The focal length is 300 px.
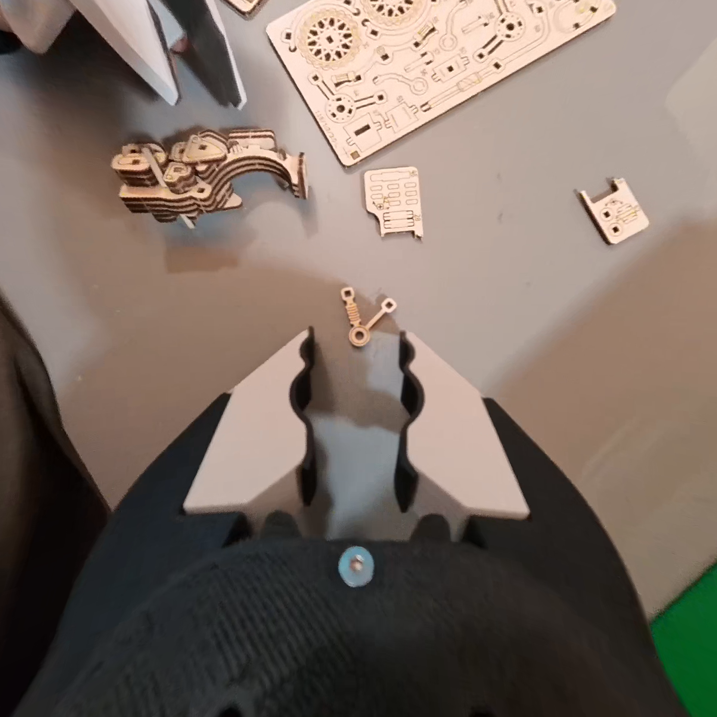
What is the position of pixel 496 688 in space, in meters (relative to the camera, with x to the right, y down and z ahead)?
(0.018, 0.042, 0.038)

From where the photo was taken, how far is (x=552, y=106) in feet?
0.527

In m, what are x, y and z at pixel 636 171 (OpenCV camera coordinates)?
(0.146, -0.098, 0.158)

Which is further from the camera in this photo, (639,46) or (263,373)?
(639,46)

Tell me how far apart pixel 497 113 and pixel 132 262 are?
213 mm

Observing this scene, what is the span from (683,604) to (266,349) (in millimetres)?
240

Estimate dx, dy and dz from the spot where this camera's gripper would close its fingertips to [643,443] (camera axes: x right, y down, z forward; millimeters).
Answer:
(145, 58, 0)

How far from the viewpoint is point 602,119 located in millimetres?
159

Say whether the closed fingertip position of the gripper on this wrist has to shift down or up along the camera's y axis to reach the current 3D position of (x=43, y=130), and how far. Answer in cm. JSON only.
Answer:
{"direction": "up", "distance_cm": 11.2}

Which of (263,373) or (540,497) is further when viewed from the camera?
(263,373)

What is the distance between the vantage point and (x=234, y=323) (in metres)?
0.161

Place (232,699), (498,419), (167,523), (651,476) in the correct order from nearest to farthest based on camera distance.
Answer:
(232,699) < (167,523) < (498,419) < (651,476)

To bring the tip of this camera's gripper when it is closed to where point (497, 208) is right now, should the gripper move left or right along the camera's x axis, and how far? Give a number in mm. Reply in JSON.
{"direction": "right", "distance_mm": 74}

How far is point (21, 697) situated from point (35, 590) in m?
0.049

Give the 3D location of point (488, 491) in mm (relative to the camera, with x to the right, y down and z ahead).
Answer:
(28, 29, 66)

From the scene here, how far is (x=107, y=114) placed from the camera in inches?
6.56

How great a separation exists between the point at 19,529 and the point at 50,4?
218 millimetres

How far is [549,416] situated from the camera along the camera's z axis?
6.11 inches

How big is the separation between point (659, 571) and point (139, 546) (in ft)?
0.737

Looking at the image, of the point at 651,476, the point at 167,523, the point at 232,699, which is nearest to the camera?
the point at 232,699

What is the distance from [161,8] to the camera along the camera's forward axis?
0.135 metres

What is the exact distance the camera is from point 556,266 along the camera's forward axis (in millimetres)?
158

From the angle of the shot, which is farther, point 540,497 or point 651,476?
point 651,476

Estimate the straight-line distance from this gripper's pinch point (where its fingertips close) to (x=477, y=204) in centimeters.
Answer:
9.3

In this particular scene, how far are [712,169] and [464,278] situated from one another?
0.140 m

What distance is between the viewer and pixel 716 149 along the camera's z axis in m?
0.157

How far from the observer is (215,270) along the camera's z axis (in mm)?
163
